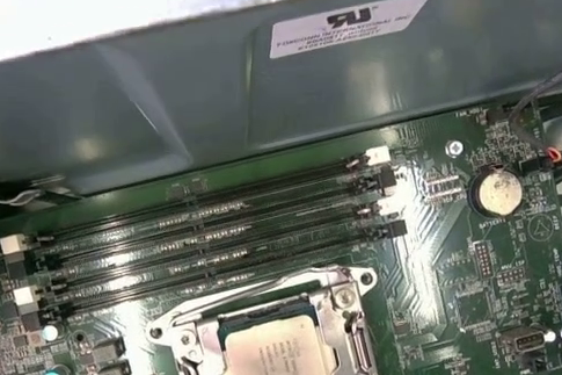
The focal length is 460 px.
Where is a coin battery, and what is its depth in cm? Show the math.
Pixel: (496, 188)
Edge pixels: (467, 191), (523, 191)
Size in pixels = 523 - 467 = 56 px
Actual size ≈ 2.4 cm
Distance = focal length · actual size / size in pixels = 460 · 2.4 / 56 = 19.7 cm
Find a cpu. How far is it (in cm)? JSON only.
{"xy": [272, 366], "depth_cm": 19.6}
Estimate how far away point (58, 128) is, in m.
0.114
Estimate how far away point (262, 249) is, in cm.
20.1
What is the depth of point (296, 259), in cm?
20.2
